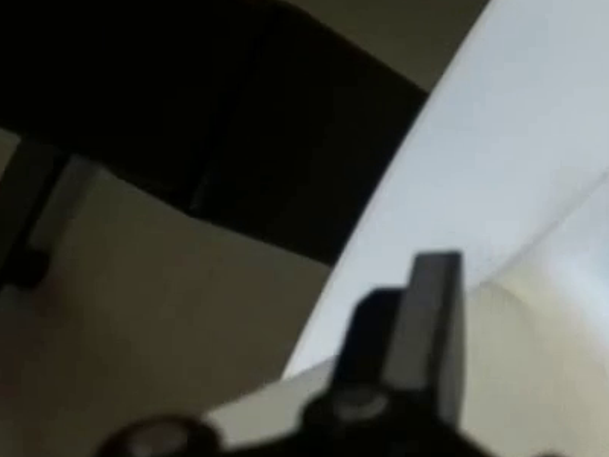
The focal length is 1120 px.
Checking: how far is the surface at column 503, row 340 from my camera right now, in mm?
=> I'd say 206 millimeters.
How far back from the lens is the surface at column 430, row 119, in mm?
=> It's roughly 231 millimeters from the lens.
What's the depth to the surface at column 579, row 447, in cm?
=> Somewhere near 19.5 centimeters.
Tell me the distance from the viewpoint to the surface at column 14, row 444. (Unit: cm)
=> Looks like 147.7 centimeters.
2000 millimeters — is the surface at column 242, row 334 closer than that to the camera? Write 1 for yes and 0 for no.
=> 1
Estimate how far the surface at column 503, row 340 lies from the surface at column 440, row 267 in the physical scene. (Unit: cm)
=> About 6.0 centimeters.
